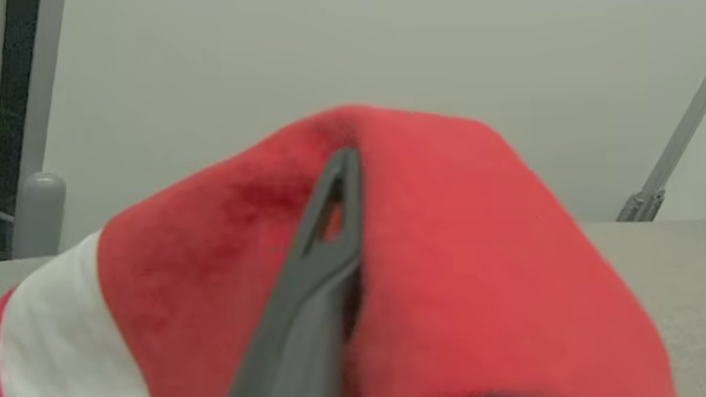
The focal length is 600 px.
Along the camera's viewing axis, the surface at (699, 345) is 39 centimeters out.
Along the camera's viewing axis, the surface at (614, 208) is 117 centimeters out.
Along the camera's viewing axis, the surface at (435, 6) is 67 centimeters out.
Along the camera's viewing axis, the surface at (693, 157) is 100 centimeters out.
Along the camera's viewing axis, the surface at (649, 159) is 112 centimeters out.
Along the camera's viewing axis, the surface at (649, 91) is 99 centimeters out.
